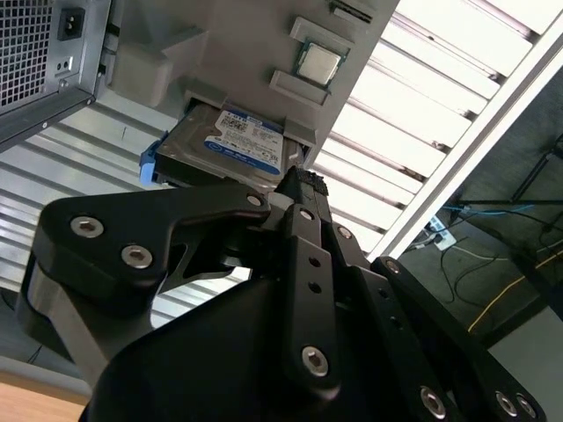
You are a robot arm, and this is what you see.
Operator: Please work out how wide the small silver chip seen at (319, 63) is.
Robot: around 3.4 centimeters
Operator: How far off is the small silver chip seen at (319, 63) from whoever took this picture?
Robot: around 31.2 centimeters
